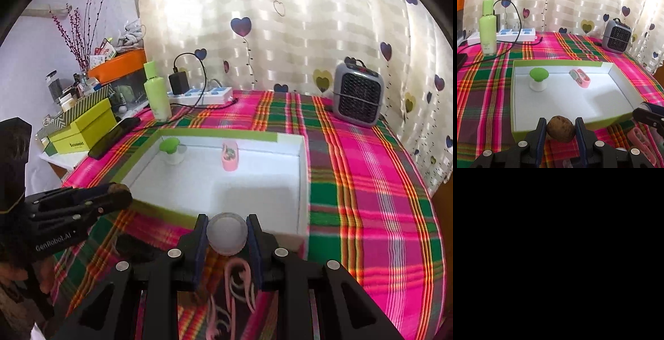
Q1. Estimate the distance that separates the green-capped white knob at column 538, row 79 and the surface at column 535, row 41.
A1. Looks like 0.247 m.

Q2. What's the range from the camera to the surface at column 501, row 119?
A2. Depth: 0.157 m.

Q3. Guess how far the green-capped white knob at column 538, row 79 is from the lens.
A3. Close to 0.195 m.

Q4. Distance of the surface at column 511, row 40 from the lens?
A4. 0.352 m, roughly.

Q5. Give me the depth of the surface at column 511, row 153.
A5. Approximately 0.062 m.

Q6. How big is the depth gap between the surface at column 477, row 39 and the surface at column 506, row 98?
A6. Approximately 0.128 m.

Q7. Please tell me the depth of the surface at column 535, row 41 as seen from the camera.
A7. I'd estimate 0.390 m.

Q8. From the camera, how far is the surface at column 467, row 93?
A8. 0.175 m or so.

